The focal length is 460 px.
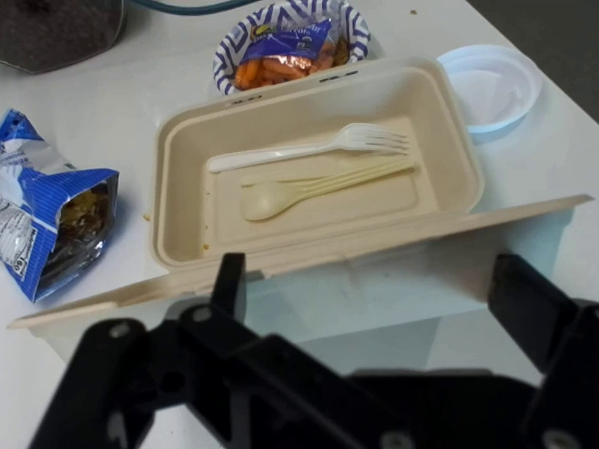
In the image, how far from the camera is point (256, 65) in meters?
0.41

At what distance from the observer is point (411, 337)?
309 millimetres

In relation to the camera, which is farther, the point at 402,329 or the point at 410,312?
the point at 402,329

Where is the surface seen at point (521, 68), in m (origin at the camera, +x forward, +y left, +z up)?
(0.383, -0.181, 0.128)

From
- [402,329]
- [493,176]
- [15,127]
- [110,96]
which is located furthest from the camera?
[110,96]

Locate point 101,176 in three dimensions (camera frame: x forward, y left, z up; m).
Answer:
(0.382, 0.168, 0.041)

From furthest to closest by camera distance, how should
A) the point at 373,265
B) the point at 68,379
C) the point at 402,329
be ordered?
the point at 402,329 > the point at 373,265 > the point at 68,379

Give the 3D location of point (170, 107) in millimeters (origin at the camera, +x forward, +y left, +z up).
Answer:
(505, 144, 130)

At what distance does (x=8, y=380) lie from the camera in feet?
1.19

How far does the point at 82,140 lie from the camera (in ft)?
1.68

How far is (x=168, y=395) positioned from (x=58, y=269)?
332mm

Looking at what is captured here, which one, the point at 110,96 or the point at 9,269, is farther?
the point at 110,96

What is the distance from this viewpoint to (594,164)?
344 millimetres

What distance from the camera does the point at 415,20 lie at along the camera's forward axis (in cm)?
48.2

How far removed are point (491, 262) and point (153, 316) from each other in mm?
119

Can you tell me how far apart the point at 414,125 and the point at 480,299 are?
0.24m

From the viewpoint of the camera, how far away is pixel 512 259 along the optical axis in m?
0.15

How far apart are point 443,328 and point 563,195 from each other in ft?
0.44

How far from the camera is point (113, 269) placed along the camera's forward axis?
0.40 metres

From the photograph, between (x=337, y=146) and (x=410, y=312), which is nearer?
(x=410, y=312)

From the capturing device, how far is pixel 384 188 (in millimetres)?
371

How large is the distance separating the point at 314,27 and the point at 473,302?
1.082ft

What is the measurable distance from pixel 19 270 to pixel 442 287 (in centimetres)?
36.8
